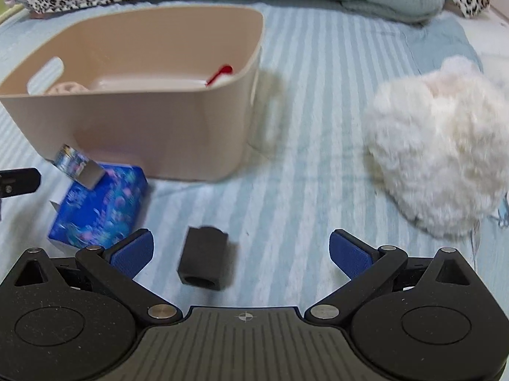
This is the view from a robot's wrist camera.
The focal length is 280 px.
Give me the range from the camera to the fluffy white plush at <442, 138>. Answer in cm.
19.0

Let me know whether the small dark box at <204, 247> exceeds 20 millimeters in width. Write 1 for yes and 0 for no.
1

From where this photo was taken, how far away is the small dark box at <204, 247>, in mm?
201

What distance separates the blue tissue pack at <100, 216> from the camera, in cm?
20.5

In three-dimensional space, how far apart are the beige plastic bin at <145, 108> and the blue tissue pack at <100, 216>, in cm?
9.8

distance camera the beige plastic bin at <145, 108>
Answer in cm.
19.0

